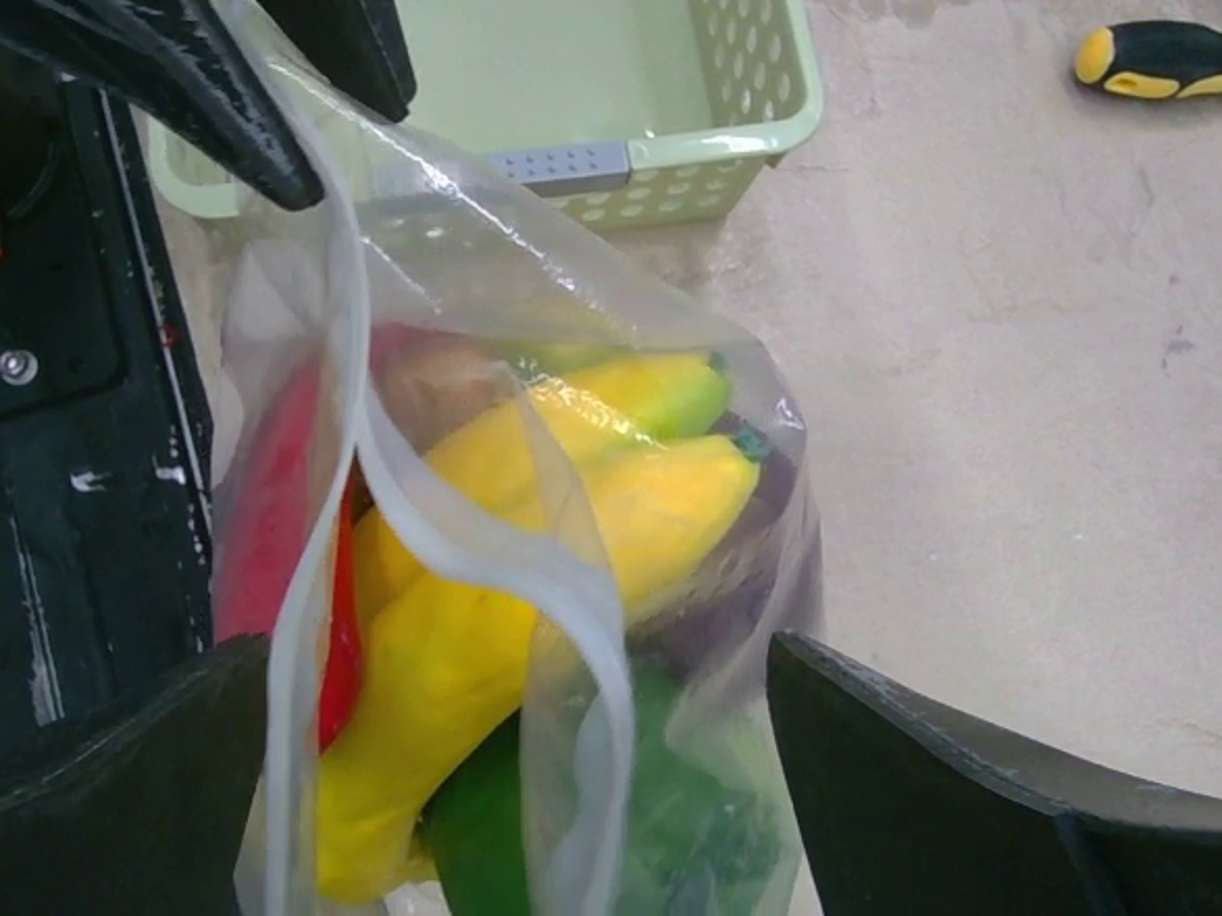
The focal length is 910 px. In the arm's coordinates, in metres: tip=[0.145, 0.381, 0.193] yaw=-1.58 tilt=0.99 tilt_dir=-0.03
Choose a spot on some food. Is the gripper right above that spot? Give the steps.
Food: at (446, 640)
Spot straight below the gripper: (515, 651)
Offset right in the image ≈ -0.012 m
Offset up in the image ≈ 0.002 m
Image right, in the arm's axes = (cos(yaw), sin(yaw)) = (cos(-1.58), sin(-1.58)) = (-0.009, -1.000)
Image up, in the arm's axes = (-sin(yaw), cos(yaw)) = (1.000, -0.009)
Move = offset right * image right + offset up * image up = -0.012 * (-0.009, -1.000) + 0.002 * (1.000, -0.009) = (0.002, 0.012) m
New position = tip + move = (0.145, 0.381) + (0.002, 0.012) = (0.147, 0.393) m
Distance to move = sqrt(0.002^2 + 0.012^2) = 0.012 m
Lined up (within 0.02 m)? 0.012 < 0.02, so yes
